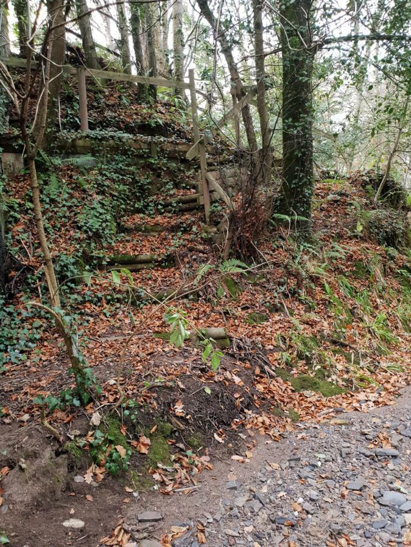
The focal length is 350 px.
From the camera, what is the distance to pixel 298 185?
7.00m

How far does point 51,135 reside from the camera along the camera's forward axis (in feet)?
24.4

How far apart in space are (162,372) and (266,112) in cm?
611

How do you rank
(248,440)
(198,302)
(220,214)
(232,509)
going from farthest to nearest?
(220,214) > (198,302) > (248,440) > (232,509)

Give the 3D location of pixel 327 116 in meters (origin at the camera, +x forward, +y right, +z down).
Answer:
(12.23, 4.29, -5.49)

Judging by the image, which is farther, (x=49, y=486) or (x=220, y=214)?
(x=220, y=214)

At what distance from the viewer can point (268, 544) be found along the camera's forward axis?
91.2 inches

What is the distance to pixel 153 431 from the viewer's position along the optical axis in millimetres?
3150

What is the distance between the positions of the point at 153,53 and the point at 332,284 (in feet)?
34.9

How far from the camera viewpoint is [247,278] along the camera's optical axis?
6.12m

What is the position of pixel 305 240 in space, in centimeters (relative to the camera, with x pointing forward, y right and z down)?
(708, 204, -66)

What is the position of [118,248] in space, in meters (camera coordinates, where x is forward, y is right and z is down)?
(6.55, -1.63, -0.46)

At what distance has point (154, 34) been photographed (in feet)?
43.1

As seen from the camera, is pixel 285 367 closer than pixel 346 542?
No

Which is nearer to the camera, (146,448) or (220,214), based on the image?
(146,448)

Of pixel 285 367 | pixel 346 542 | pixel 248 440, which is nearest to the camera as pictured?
pixel 346 542

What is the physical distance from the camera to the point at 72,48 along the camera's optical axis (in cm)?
1126

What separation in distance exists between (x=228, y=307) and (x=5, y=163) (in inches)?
206

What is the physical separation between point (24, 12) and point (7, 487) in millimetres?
10021

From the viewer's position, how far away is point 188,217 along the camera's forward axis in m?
7.49

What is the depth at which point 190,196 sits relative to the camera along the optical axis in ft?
25.7

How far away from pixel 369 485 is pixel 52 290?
119 inches

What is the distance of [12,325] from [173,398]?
2.41 metres
